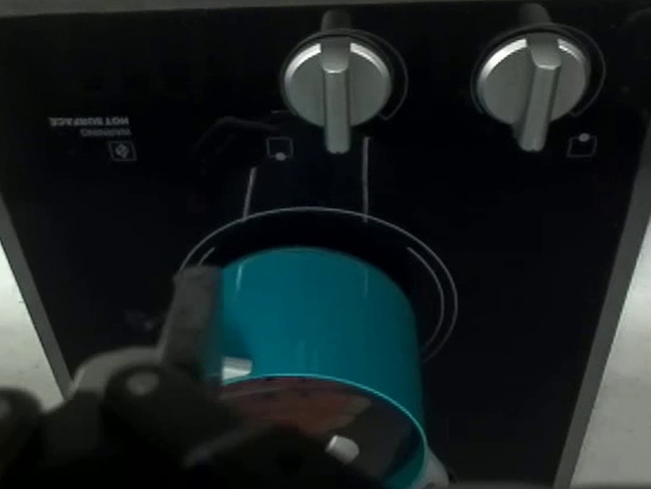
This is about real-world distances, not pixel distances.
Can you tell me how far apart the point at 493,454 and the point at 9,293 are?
0.298m

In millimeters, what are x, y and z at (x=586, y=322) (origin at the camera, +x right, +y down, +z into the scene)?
(130, 38, 442)

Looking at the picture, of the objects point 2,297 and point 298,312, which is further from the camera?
point 2,297

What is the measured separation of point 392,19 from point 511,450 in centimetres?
30.6

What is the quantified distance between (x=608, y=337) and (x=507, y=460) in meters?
0.124

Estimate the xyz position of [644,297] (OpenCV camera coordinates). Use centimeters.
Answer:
(15.7, 2.6, 43.6)

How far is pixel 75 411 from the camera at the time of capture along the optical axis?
4.60 inches

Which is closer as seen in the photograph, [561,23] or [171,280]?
[561,23]

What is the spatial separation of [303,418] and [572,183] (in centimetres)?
15.9

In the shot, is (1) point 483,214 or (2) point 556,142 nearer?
(2) point 556,142

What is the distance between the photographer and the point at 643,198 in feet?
1.248

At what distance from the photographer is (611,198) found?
0.382 metres

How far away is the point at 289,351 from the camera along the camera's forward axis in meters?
0.350

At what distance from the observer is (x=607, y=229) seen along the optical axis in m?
0.395

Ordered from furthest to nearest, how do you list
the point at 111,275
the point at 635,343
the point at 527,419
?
the point at 527,419
the point at 635,343
the point at 111,275

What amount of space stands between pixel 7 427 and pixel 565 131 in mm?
295

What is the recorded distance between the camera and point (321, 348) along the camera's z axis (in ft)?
1.159

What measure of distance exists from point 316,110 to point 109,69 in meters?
0.086

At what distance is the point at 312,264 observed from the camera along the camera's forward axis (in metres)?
0.390

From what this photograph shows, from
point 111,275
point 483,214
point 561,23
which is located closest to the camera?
point 561,23

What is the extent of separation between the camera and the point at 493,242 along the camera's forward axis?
1.324 feet

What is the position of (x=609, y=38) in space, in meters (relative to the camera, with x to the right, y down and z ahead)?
(0.106, -0.078, 0.323)

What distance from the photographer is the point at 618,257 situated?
1.338ft
